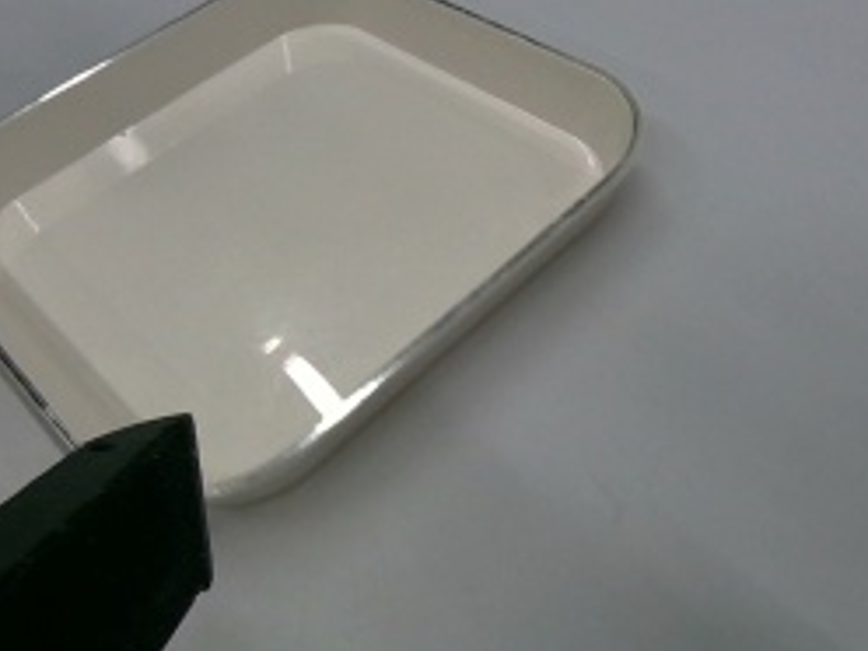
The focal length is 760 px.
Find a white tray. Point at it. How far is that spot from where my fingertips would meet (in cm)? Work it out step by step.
Where the fingertips would meet: pixel (562, 428), depth ~ 11.2 cm
White tray: pixel (239, 225), depth ~ 20.0 cm
Ahead = object depth - fingertip depth = 20.0 - 11.2 = 8.8 cm
Right of the fingertips ~ -7.8 cm
Down from the fingertips ~ -4.8 cm
Distance = sqrt(ahead**2 + right**2 + down**2) = sqrt(8.8**2 + (-7.8)**2 + (-4.8)**2) = 12.7 cm
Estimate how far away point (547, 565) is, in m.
0.142
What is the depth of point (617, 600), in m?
0.137
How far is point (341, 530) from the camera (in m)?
0.151
